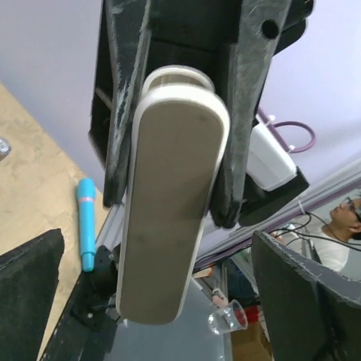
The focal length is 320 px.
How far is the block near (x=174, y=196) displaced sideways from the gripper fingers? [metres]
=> 0.008 right
